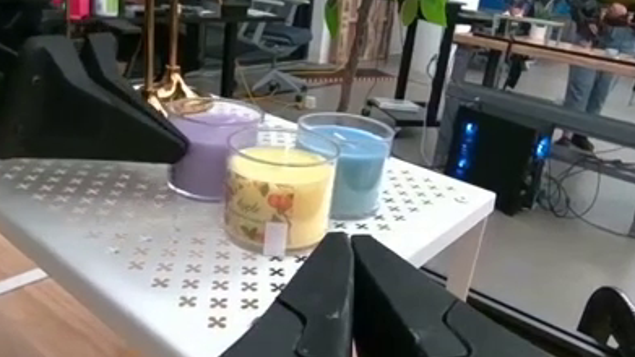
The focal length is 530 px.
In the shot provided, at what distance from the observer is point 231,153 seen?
234 millimetres

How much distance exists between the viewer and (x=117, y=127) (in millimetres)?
235

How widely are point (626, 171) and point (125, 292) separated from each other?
331.4 centimetres

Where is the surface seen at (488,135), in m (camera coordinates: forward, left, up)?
(2.862, -0.921, 0.235)

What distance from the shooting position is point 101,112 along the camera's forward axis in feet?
0.759

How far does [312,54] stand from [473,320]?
514.8cm

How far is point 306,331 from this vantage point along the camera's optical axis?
65 millimetres

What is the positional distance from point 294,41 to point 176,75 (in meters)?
4.386

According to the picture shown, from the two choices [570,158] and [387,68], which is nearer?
[570,158]

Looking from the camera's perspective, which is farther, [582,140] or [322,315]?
[582,140]

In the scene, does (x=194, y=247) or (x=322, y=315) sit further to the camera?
(x=194, y=247)

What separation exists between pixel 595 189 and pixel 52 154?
3496mm

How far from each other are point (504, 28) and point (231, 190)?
3439mm

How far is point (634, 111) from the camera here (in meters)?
3.203

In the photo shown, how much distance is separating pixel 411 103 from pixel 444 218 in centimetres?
388.8

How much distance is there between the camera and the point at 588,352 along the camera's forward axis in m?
0.428

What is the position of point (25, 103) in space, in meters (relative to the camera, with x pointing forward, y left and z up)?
(0.221, 0.125, 0.032)

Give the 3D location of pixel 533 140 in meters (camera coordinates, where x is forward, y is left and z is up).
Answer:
(2.676, -1.091, 0.195)

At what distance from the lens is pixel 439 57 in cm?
359.3

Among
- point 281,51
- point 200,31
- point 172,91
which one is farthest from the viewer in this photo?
point 281,51

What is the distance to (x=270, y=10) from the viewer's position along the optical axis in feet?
14.134

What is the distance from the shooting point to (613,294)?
1.487ft

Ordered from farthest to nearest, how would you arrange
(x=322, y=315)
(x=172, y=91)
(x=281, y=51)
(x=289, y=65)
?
(x=289, y=65), (x=281, y=51), (x=172, y=91), (x=322, y=315)
